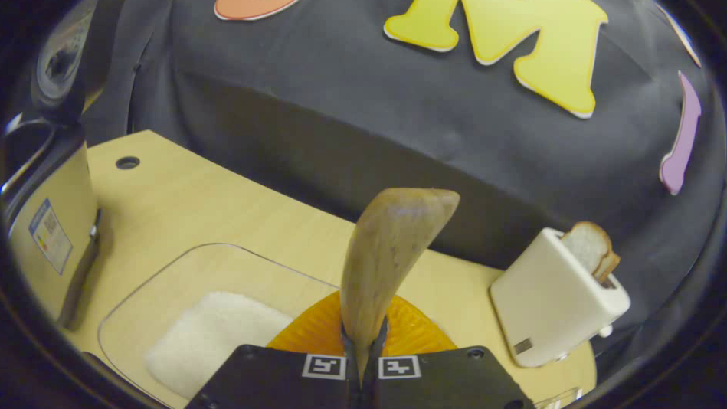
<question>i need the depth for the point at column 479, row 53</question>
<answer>0.293 m.</answer>
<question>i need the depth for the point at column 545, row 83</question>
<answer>0.271 m.</answer>
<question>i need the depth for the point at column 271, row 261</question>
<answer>0.289 m.</answer>
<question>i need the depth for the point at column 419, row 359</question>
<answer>0.069 m.</answer>
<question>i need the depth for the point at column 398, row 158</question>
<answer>0.397 m.</answer>
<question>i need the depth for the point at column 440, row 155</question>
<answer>0.374 m.</answer>
